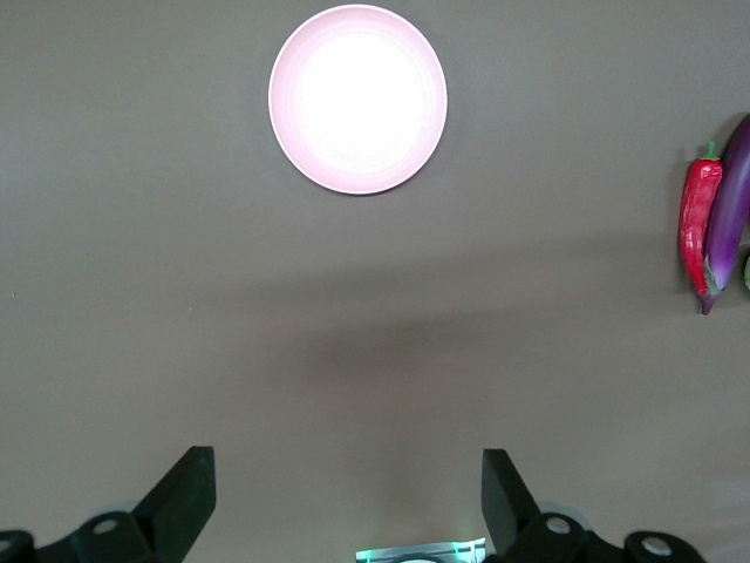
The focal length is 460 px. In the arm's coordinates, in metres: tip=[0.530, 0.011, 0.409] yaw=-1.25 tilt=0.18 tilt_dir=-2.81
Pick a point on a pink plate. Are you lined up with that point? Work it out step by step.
Pink plate: at (358, 96)
Spot straight below the gripper: (368, 248)
Offset right in the picture: about -0.007 m
Offset up in the picture: about 0.174 m
Picture right, in the arm's axes = (cos(yaw), sin(yaw)) = (cos(-1.25), sin(-1.25)) = (0.315, -0.949)
Picture up, in the arm's axes = (-sin(yaw), cos(yaw)) = (0.949, 0.315)
Move = offset right * picture right + offset up * picture up = -0.007 * (0.315, -0.949) + 0.174 * (0.949, 0.315) = (0.163, 0.061) m
Goal = tip + move = (0.530, 0.011) + (0.163, 0.061) = (0.693, 0.072) m
Length of the move = sqrt(0.163^2 + 0.061^2) = 0.174 m
Lined up (within 0.02 m)? 0.174 >= 0.02, so no
